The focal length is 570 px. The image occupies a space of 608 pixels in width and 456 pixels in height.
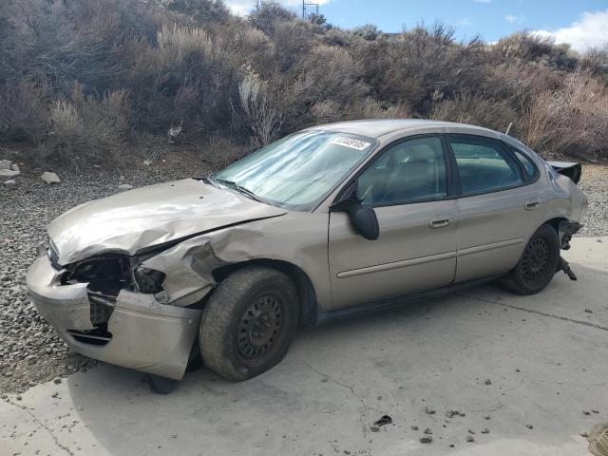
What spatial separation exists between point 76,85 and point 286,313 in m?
7.72

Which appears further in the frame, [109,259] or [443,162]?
[443,162]

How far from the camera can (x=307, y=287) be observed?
3973 mm

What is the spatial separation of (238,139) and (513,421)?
8887 mm

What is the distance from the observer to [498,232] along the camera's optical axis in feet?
16.2

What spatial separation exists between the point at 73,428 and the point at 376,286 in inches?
87.4

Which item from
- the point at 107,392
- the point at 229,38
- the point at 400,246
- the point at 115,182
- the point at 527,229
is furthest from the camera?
the point at 229,38

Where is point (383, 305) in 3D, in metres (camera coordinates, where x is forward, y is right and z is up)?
(4.41, 0.61, -0.59)

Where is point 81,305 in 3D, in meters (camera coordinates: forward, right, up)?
(3.35, -1.30, -0.45)

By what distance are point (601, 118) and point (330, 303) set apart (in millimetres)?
15423

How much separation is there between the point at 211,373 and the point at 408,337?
5.20ft

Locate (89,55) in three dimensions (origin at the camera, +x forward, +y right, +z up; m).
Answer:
(10.83, -4.03, 3.25)

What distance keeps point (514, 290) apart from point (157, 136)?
7.40 meters

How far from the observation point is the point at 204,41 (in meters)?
12.7

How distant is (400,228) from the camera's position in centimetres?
429

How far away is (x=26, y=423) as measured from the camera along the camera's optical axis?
10.7ft

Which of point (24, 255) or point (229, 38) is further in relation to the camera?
point (229, 38)

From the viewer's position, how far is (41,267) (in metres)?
3.80

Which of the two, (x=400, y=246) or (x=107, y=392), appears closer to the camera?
(x=107, y=392)

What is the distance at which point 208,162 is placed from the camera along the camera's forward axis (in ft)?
34.2

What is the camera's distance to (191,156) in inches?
414

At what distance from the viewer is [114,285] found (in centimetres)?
358

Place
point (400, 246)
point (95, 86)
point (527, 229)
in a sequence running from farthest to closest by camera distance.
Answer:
point (95, 86)
point (527, 229)
point (400, 246)
